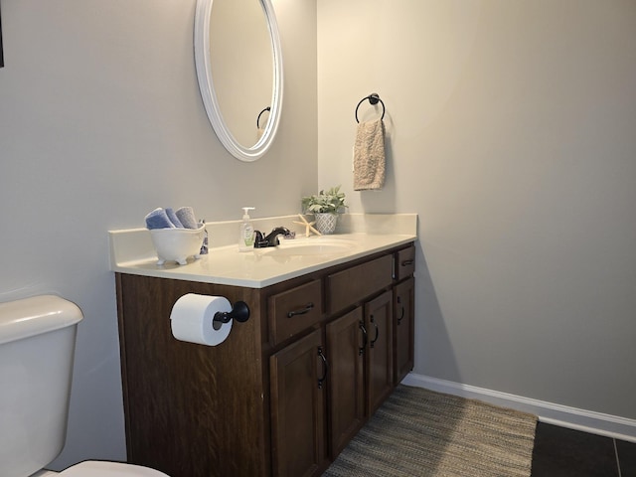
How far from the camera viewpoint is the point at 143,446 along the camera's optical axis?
130 centimetres

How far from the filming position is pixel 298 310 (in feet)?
3.90

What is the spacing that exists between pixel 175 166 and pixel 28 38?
0.54m

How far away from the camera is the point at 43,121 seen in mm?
1109

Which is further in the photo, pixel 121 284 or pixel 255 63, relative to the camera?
pixel 255 63

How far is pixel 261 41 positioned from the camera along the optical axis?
1896 millimetres

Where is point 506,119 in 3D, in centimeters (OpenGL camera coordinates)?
(86, 54, -188)

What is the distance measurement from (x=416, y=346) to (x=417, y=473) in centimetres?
75

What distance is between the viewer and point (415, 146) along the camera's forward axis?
6.91 feet

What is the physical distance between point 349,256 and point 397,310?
24.4 inches

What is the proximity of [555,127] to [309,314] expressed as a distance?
138 centimetres

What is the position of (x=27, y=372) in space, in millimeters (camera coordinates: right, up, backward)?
(-658, -303, -930)

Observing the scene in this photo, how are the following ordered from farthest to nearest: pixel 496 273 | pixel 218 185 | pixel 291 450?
pixel 496 273, pixel 218 185, pixel 291 450

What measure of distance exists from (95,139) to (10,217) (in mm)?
324

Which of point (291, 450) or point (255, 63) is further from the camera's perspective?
point (255, 63)

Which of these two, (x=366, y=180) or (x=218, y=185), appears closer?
(x=218, y=185)

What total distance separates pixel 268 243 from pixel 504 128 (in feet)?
3.93

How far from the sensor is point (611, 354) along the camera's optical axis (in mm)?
1762

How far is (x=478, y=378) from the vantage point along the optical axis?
6.73 feet

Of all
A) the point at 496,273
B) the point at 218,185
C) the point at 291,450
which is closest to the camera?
the point at 291,450

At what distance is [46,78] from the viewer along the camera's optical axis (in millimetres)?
1114

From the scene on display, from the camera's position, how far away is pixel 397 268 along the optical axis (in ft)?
6.27

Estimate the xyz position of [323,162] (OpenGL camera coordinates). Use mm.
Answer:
(32, 441, -2383)
